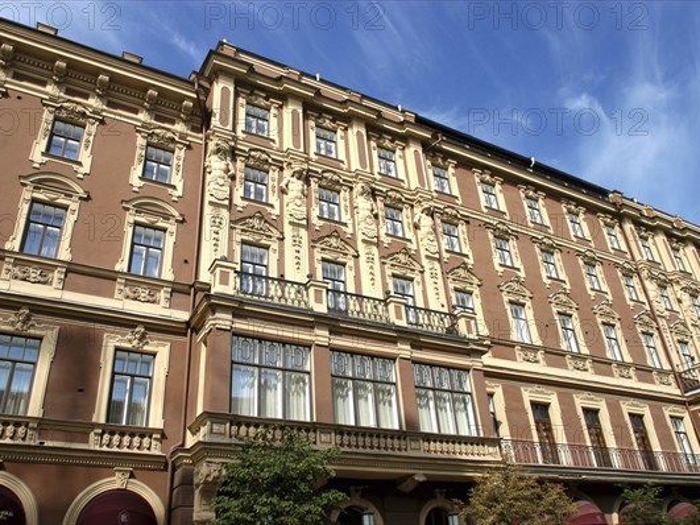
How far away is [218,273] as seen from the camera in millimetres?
16041

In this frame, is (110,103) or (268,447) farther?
(110,103)

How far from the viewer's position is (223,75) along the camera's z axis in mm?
21730

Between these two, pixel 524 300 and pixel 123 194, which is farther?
pixel 524 300

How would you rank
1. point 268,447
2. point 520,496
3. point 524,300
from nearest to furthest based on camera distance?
point 268,447 → point 520,496 → point 524,300

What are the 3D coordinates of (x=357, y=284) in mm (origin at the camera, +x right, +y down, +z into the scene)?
(274, 766, 20376)

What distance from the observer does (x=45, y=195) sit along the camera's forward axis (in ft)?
54.9

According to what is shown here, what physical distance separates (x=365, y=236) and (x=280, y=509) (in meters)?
11.8

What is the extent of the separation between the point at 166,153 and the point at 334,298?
25.5 feet

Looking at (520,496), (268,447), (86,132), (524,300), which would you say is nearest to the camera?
(268,447)

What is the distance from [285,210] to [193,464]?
9.51 meters

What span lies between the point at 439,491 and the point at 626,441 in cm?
1080

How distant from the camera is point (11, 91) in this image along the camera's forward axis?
17949mm

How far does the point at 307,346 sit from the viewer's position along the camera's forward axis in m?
16.4

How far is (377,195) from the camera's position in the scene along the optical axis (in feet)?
76.6

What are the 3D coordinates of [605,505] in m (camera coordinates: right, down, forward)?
(9.10, 8.66, 20.85)

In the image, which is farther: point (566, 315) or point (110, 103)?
point (566, 315)

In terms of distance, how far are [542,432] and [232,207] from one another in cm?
1390

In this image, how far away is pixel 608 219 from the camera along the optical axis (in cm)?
3176

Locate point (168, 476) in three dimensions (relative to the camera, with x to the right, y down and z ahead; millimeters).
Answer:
(-4541, 5345, 14290)

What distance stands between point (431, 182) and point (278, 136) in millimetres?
7351

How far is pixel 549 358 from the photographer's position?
23585 millimetres

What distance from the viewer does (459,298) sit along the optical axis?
23009 millimetres
